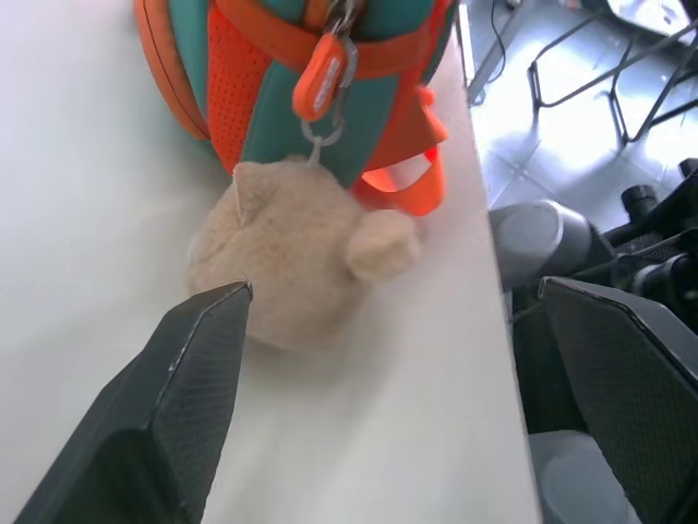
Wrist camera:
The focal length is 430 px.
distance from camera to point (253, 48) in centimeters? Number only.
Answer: 14.2
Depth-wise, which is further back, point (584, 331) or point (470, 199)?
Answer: point (470, 199)
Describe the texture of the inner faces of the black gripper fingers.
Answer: They have a fine, grid-like texture.
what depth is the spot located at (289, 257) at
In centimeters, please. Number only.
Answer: 15.3
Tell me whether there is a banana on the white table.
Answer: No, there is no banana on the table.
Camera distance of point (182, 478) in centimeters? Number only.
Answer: 6.4
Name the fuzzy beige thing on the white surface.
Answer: A plush toy charm
